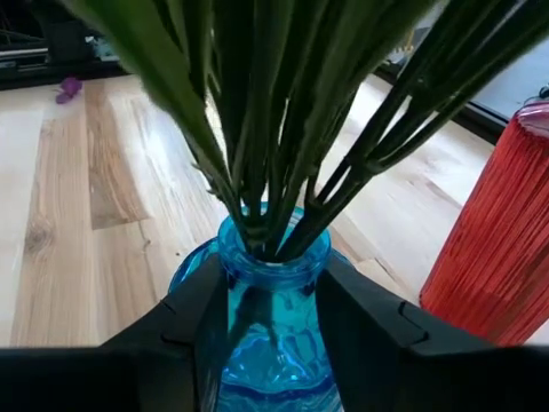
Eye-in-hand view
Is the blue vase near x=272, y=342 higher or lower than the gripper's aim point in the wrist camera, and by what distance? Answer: 11 mm down.
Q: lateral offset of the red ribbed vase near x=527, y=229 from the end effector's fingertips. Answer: 102 mm right.
